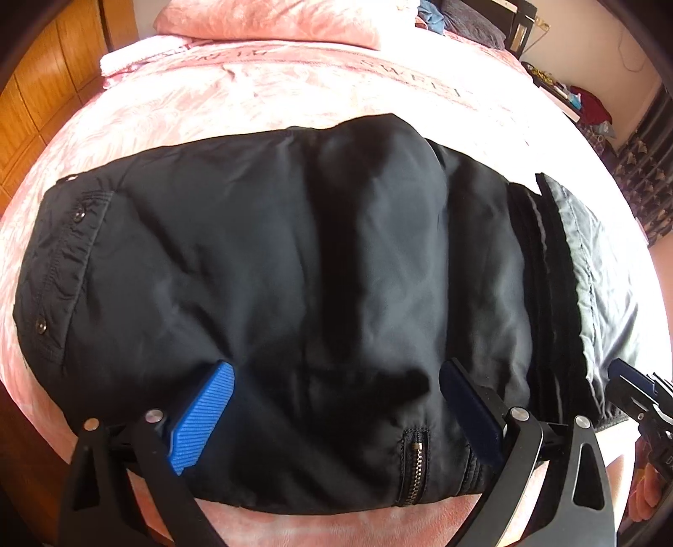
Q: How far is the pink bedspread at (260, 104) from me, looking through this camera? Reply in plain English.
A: Around 22.7cm.
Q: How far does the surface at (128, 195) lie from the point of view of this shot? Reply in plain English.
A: Somewhere near 11.7cm.
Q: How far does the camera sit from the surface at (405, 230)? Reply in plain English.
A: 13.3cm, roughly.
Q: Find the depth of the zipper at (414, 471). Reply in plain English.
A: Maybe 9.0cm.
